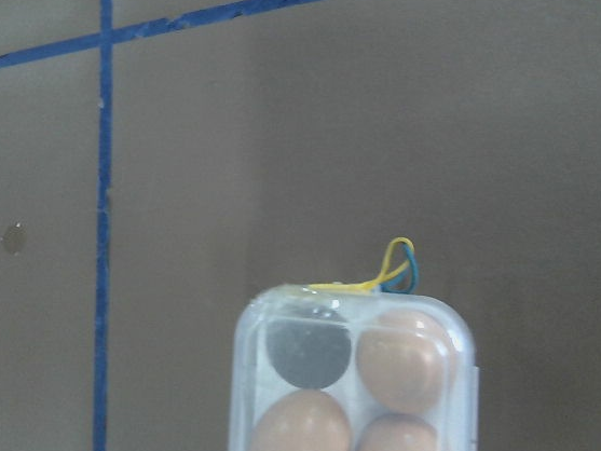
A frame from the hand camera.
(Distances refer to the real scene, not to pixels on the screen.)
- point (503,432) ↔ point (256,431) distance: 11.8 centimetres.
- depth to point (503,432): 23.8 centimetres.
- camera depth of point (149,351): 30.8 centimetres.
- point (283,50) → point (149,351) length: 19.9 centimetres.
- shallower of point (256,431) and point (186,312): Point (256,431).
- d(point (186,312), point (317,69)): 16.2 centimetres.
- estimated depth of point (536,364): 23.5 centimetres.
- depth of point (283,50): 29.1 centimetres.
